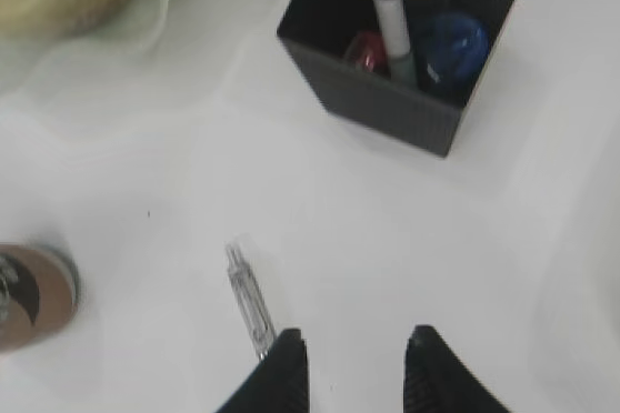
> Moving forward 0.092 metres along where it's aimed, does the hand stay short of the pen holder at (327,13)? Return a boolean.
true
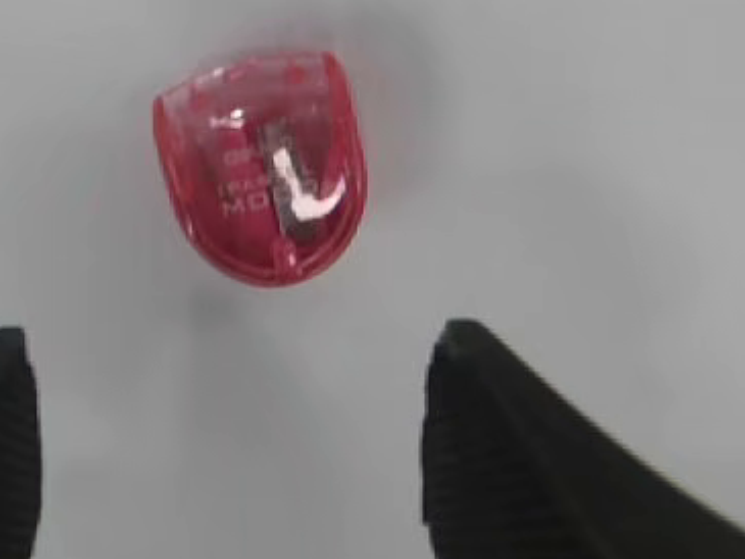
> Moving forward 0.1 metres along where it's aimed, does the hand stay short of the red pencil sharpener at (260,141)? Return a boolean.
false
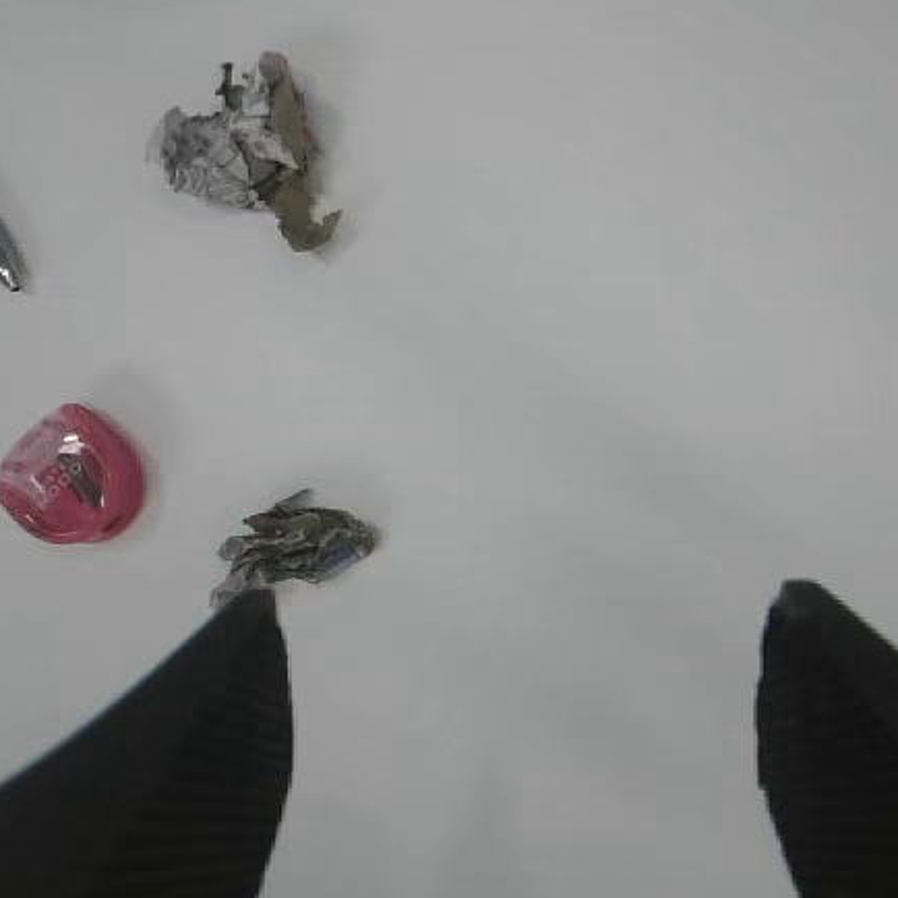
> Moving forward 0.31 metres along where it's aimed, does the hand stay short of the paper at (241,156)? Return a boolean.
false
